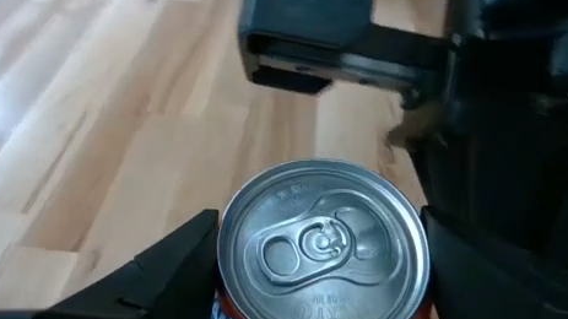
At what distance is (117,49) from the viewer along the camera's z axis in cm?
33.6

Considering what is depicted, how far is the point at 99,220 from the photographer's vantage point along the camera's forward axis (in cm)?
23.4

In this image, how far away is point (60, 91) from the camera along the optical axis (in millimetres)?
302

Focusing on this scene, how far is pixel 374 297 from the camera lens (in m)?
0.09

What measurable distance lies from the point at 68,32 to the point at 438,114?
0.35 metres

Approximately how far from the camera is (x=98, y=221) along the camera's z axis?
0.767ft

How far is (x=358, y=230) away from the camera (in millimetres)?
101

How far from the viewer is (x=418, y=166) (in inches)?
5.63

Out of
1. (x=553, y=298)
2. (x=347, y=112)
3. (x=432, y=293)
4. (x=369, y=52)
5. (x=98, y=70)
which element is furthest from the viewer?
(x=98, y=70)

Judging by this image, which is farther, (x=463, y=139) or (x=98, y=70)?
(x=98, y=70)

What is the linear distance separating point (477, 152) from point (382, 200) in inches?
1.11

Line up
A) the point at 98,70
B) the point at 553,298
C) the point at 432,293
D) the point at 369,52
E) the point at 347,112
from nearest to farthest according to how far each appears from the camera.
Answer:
the point at 553,298
the point at 432,293
the point at 369,52
the point at 347,112
the point at 98,70

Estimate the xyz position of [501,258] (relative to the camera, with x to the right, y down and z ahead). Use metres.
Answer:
(0.041, 0.019, 0.074)

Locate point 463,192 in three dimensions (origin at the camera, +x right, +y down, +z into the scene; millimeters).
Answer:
(52, 9, 114)

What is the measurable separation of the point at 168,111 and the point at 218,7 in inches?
5.57

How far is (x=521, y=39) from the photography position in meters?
0.10

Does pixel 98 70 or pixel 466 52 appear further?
pixel 98 70

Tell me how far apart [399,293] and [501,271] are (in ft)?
0.09

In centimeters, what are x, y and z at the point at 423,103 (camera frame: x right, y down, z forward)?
(4.2, -1.7, 12.0)

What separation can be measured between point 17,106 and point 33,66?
46 millimetres

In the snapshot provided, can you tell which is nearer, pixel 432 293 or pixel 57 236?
pixel 432 293

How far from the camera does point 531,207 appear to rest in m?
0.11

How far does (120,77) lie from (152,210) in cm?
13.1
